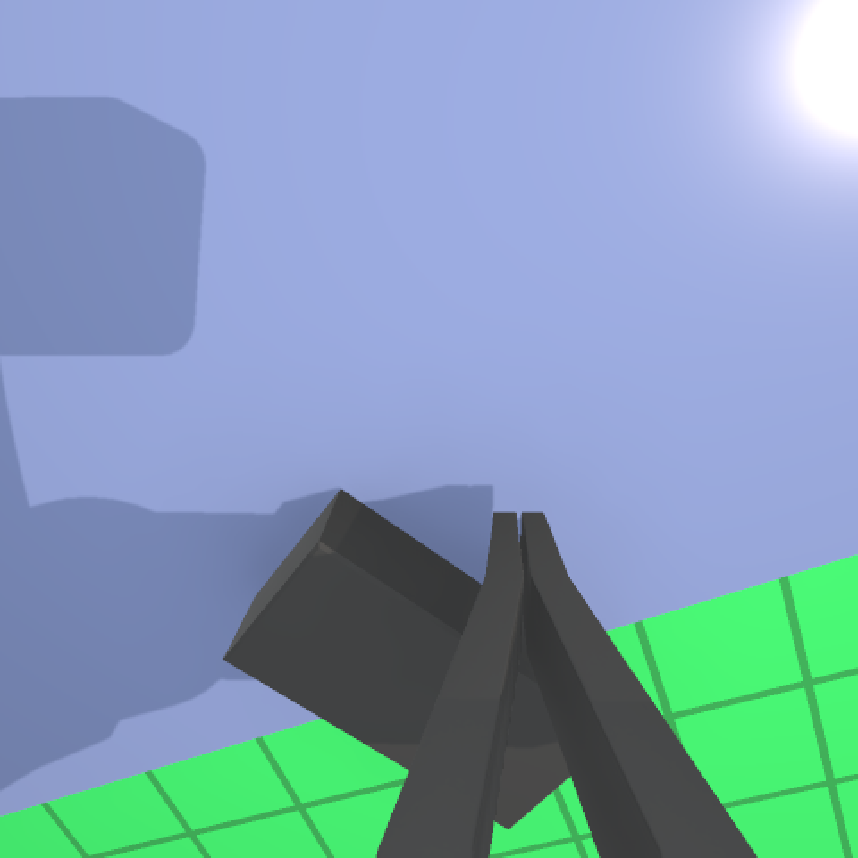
Please report the left/right offset of the box seen at (x=383, y=646) from the gripper. [inches] No need to be exact. Positive means right.

-1

Sideways, where's the spot at pixel (x=79, y=547) compared to the fingertips? [inches] No need to be exact. Positive means right.

-4

How does the arm need to move the fingertips, in the gripper frame, to reach the spot at pixel (x=27, y=578)? [inches] No need to be exact. Use signs: + is right and down and forward.

(-5, 1, 1)

The gripper should point straight at the spot at pixel (x=58, y=435). How far must it move in each in-plane direction? [inches] No need to be exact. Use signs: + is right and down.

(-4, -1)

